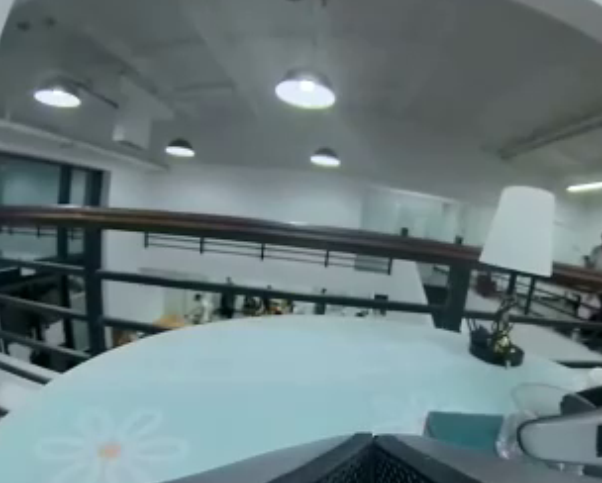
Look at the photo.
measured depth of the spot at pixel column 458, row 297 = 0.9 m.
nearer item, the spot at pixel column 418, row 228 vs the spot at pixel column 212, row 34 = The spot at pixel column 212, row 34.
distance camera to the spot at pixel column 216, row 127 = 5.9 m.
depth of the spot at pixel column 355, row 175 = 5.9 m.
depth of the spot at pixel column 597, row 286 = 0.8 m.
